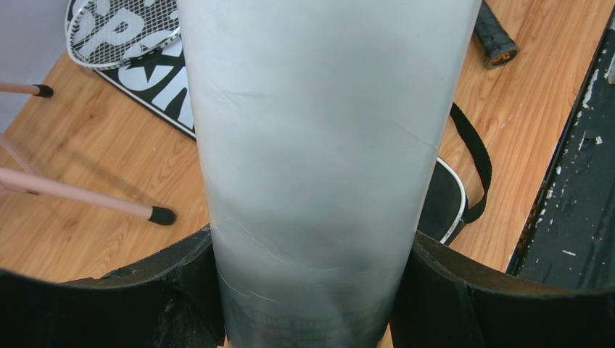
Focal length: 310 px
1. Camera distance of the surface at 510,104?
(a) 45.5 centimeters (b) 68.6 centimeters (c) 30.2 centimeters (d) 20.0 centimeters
c
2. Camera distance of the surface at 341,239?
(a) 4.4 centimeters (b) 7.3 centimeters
b
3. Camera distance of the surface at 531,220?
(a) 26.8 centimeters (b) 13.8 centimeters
a
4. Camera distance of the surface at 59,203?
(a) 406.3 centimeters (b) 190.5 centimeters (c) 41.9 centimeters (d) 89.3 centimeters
c
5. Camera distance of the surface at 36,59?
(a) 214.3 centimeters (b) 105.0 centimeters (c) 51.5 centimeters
c
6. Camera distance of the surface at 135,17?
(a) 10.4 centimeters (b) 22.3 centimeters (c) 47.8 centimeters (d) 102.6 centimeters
c
